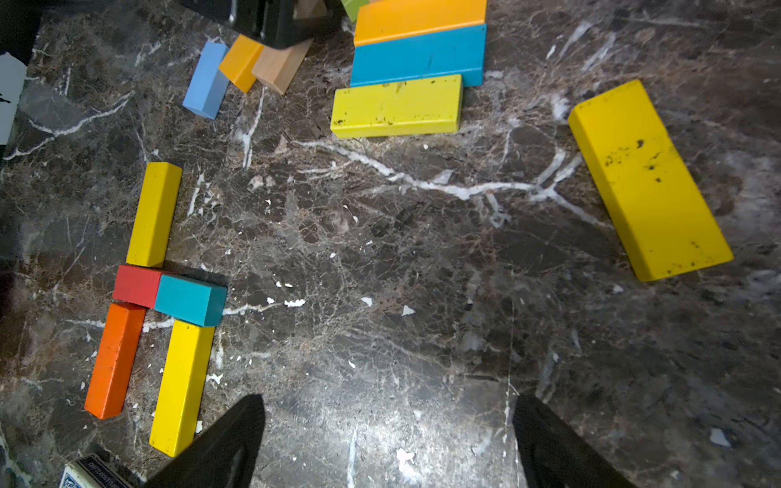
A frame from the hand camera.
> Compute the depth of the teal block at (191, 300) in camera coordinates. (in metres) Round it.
I'd say 0.22 m.
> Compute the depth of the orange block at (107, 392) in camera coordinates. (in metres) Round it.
I'd say 0.24 m.
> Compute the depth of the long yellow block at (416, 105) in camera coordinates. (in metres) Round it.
I'd say 0.18 m.
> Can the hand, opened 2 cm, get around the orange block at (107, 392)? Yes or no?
no
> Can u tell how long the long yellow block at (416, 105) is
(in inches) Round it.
I'd guess 4 in.
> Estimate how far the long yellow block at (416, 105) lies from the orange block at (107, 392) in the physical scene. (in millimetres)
It's about 336 mm.
